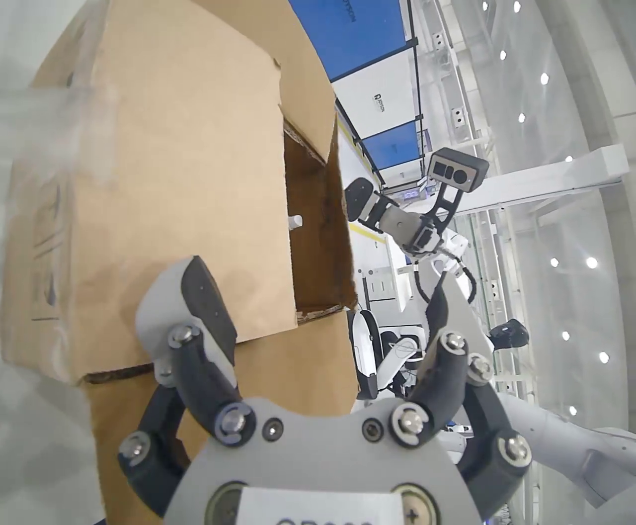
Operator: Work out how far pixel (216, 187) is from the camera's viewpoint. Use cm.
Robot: 15.8
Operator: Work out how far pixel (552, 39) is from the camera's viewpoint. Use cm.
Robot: 323.5
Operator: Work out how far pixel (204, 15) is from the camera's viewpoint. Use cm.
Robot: 16.5
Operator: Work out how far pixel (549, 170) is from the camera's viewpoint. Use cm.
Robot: 369.6
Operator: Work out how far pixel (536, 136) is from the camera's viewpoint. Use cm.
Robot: 416.1
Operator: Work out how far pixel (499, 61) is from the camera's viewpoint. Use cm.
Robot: 445.2
